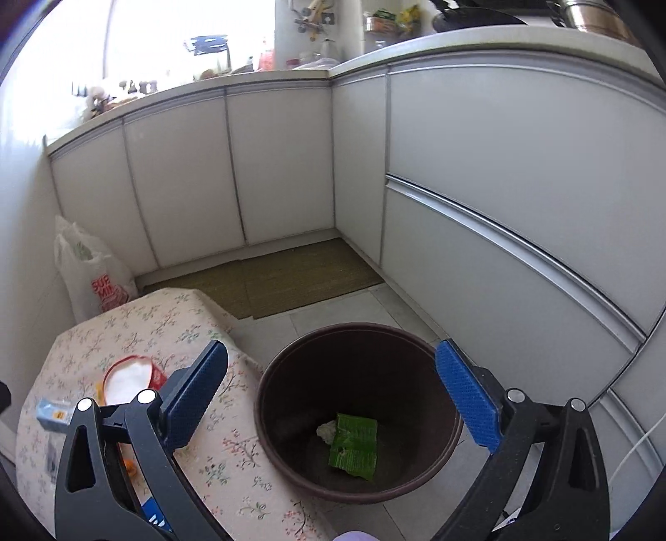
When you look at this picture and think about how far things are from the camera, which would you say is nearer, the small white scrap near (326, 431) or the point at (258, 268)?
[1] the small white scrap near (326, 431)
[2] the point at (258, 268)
1
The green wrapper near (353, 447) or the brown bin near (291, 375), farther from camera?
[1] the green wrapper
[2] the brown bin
1
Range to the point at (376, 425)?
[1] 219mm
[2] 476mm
2
